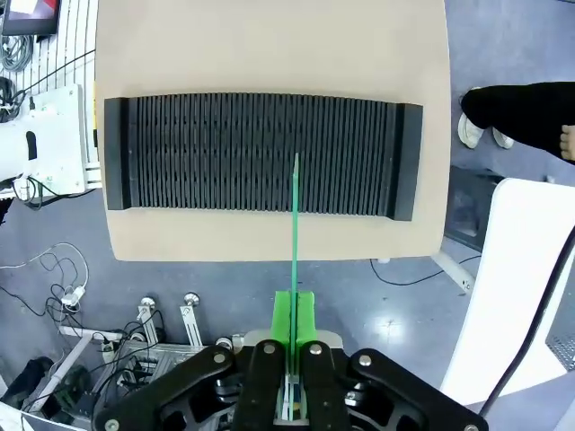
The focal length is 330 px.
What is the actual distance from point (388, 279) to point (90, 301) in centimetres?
167.6

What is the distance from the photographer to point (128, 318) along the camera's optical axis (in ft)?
5.30

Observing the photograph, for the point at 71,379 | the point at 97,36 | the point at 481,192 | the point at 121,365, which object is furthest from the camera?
the point at 71,379

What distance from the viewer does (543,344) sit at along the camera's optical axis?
2.102 feet

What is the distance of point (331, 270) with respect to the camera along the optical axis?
155.4cm

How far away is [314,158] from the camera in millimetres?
474

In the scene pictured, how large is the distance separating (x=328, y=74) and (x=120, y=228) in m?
0.44

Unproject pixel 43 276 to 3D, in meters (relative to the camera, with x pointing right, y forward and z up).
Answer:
(-1.501, 1.551, -0.318)

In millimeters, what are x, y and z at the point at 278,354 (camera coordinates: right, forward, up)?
(-3, 102, -43)

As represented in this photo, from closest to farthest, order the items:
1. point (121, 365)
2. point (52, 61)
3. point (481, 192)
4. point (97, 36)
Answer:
point (97, 36) → point (52, 61) → point (481, 192) → point (121, 365)

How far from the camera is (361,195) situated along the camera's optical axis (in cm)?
48.9

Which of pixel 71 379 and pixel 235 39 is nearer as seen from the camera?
pixel 235 39

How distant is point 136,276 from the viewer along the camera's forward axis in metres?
1.54

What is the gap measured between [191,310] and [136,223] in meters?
1.12

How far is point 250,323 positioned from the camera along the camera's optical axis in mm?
1628

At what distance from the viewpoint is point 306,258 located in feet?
1.77

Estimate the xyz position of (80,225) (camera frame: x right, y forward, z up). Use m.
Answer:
(-1.105, 1.465, -0.007)

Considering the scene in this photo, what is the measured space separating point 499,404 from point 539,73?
7.604ft

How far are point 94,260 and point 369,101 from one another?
163.1 cm

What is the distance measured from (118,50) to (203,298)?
4.401 ft

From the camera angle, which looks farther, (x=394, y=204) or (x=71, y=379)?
(x=71, y=379)

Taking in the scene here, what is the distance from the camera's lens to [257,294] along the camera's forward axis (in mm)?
1577
